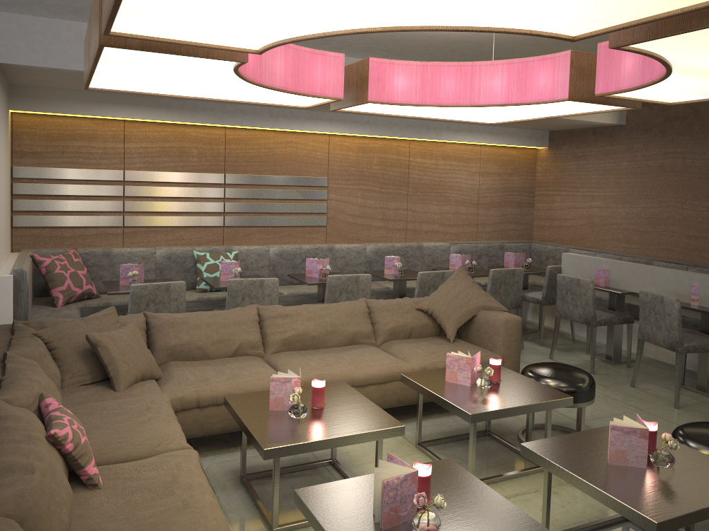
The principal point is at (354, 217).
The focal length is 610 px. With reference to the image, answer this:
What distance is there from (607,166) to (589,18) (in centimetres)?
552

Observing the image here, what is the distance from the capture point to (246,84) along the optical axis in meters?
2.66

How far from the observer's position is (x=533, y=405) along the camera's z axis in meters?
3.07

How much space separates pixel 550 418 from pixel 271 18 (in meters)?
2.61

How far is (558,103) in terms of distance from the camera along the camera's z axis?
2950mm

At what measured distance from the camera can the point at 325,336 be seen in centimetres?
399

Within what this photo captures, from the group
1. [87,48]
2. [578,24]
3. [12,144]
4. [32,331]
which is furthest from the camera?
[12,144]

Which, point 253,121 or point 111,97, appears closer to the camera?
point 111,97

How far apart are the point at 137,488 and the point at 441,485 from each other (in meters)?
1.08

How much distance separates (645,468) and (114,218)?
4.56m

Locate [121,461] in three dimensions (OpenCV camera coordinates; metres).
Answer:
(-0.92, 0.97, 2.42)

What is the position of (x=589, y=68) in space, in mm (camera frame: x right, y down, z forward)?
(1077, -682, 2806)

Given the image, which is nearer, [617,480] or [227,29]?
[227,29]

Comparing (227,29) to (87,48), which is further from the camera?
(87,48)

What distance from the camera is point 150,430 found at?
8.63 ft

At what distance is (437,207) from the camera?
6.93 meters

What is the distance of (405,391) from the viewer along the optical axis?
3.74 m

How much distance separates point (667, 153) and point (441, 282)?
266cm

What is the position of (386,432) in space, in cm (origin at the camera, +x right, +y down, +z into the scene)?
(14, 95, 270)

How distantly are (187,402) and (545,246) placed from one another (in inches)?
200

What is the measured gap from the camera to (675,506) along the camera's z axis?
211 cm

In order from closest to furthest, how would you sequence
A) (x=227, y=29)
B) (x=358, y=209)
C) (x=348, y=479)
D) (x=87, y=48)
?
(x=227, y=29) < (x=348, y=479) < (x=87, y=48) < (x=358, y=209)

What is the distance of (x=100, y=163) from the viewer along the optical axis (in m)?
5.36
